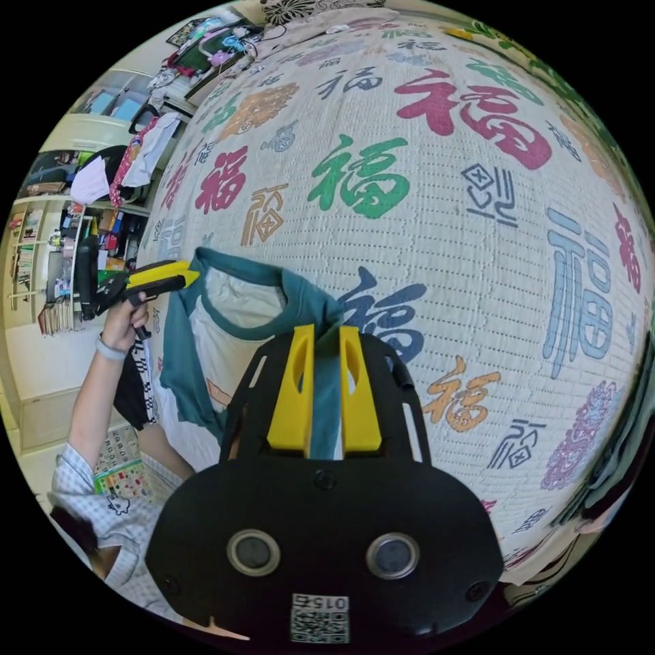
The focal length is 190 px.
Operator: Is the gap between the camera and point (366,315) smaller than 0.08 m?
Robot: No
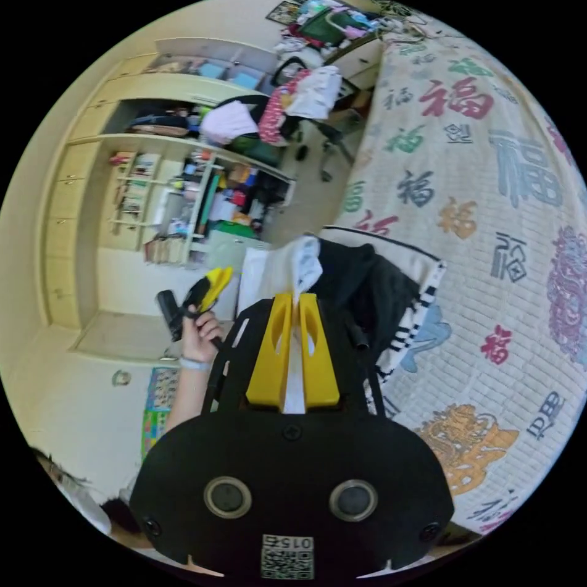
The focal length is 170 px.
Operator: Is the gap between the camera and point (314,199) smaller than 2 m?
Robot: Yes
